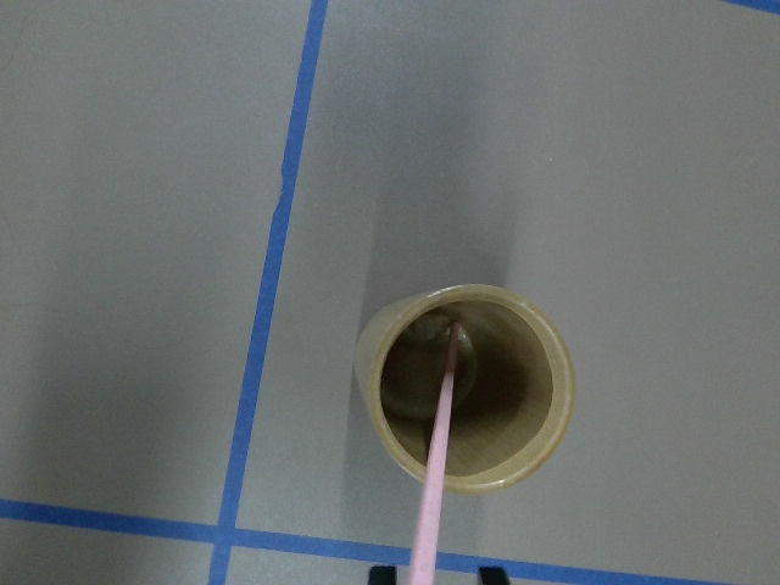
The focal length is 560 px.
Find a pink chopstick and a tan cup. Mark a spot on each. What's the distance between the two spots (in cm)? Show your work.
Pink chopstick: at (441, 427), depth ~ 23.4 cm
Tan cup: at (562, 378), depth ~ 22.5 cm
Gap across the image ~ 5.2 cm
Depth gap = 23.4 - 22.5 = 0.9 cm
Total distance = sqrt(gap across the image**2 + depth gap**2) = sqrt(5.2**2 + 0.9**2) = 5.3 cm
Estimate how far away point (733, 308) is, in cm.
37.4
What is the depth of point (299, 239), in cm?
34.3
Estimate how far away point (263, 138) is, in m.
0.345
